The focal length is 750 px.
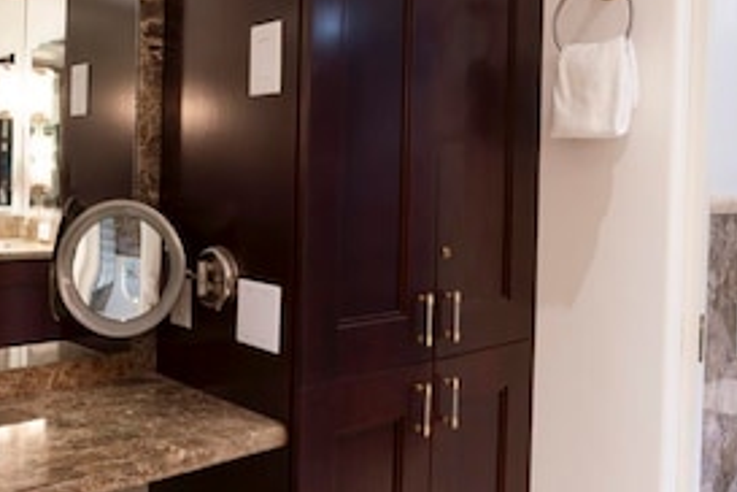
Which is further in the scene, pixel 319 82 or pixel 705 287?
pixel 705 287

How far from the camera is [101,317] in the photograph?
1.46 meters

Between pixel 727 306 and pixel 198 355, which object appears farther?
pixel 727 306

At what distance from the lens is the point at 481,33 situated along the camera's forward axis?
1.72 meters

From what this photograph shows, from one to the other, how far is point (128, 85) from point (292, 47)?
0.48 m

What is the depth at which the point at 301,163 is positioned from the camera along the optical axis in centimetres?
135

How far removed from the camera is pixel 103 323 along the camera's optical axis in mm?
1454

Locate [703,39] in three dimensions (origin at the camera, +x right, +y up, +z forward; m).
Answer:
(0.73, 0.46, 1.69)

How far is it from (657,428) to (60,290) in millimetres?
1303

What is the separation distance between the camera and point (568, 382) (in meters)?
1.90

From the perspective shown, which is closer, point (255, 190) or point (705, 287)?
point (255, 190)

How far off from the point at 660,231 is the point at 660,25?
1.49 feet

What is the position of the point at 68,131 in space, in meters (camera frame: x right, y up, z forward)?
(-0.67, 0.26, 1.61)

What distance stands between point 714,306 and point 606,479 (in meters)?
0.47

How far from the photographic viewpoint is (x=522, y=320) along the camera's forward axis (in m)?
1.91

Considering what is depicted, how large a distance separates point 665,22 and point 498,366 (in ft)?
2.85

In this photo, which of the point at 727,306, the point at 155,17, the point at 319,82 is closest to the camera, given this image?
the point at 319,82

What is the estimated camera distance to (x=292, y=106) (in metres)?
1.35

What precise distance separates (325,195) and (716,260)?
998mm

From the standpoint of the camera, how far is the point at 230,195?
1.50 meters

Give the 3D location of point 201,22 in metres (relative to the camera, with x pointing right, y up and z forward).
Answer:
(-0.36, 0.48, 1.54)

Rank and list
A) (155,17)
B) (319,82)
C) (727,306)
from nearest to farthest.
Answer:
1. (319,82)
2. (155,17)
3. (727,306)

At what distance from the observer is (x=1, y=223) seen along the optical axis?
155 cm
